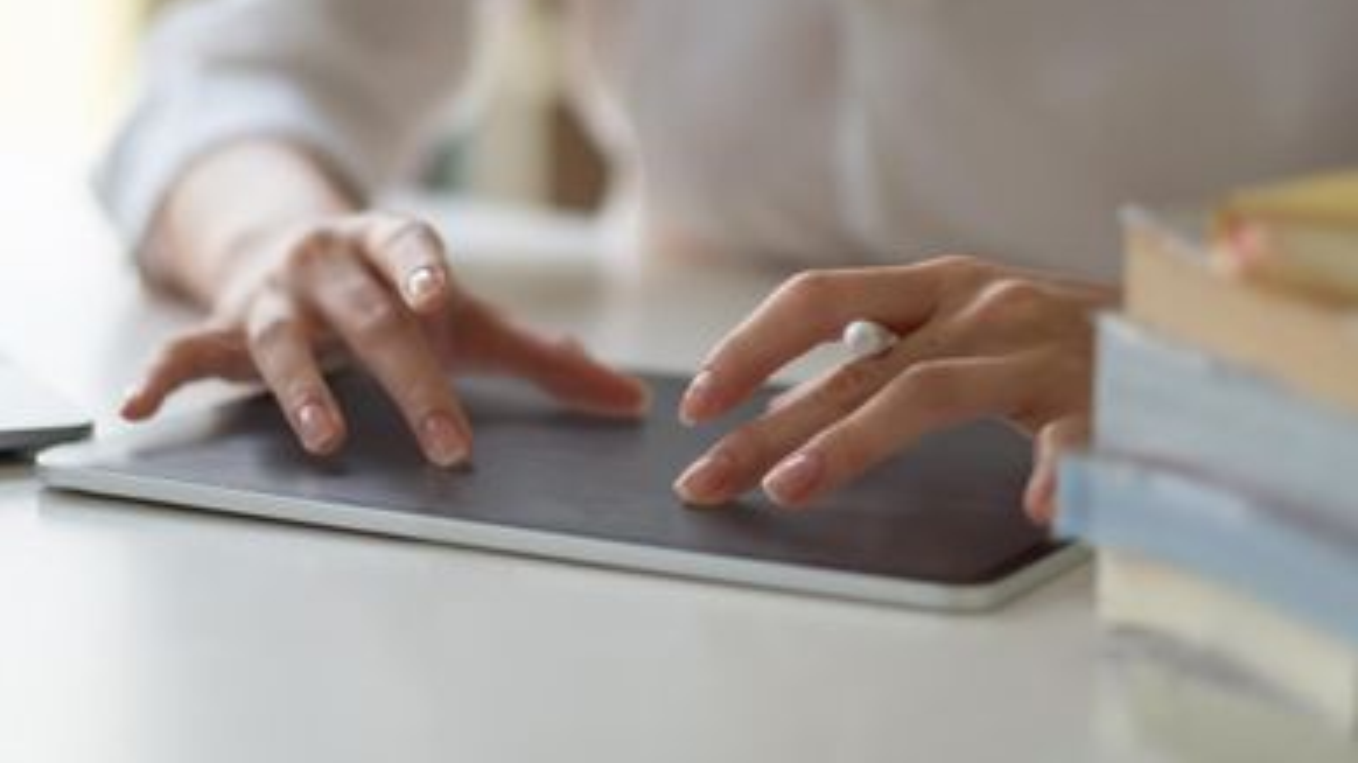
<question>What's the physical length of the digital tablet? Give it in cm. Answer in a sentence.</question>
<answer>Measured along its longest side, the digital tablet is about 27.0 centimeters.</answer>
